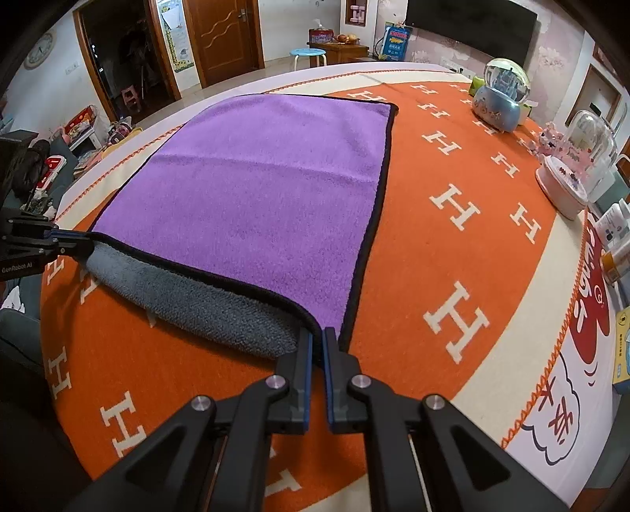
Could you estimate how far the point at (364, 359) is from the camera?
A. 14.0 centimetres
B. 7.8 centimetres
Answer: A.
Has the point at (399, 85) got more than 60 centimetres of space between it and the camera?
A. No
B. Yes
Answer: A.
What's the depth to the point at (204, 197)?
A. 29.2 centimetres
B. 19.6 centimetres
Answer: B.
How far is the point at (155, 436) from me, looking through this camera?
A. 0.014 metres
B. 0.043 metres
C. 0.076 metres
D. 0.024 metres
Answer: B.
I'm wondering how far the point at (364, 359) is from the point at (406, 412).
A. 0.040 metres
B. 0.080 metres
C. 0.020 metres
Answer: B.
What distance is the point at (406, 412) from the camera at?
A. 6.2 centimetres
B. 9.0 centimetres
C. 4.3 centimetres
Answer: A.
